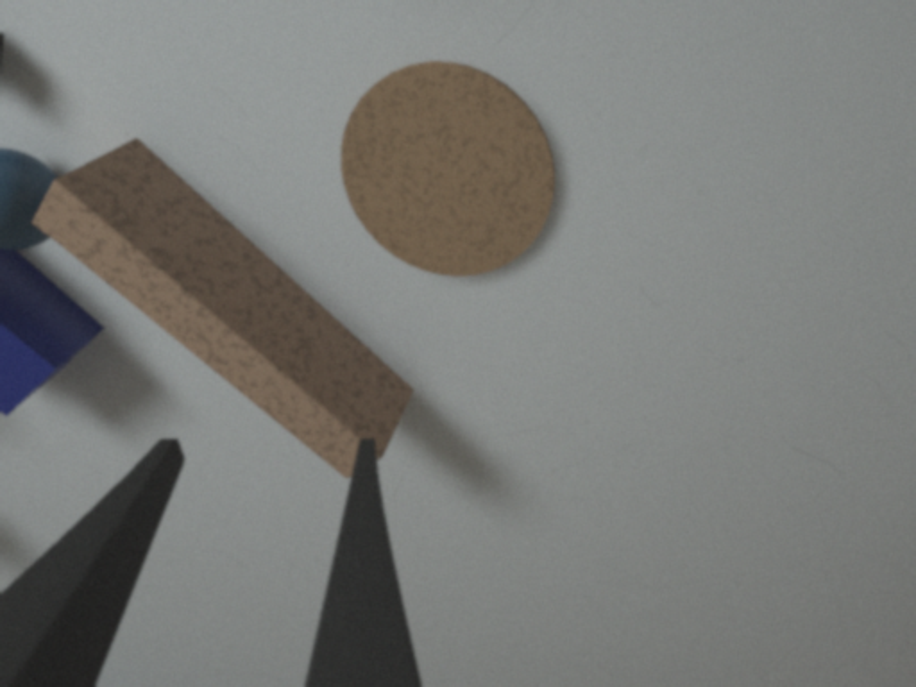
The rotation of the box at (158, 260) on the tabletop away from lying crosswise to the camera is 45°.
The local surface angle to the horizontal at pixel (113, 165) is 90°.
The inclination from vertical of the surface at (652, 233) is 90°.
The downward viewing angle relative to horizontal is 51°.
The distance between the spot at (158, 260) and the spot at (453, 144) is 14.7 centimeters.
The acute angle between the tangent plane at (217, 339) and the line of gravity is 90°.
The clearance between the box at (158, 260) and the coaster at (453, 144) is 5.9 centimeters.
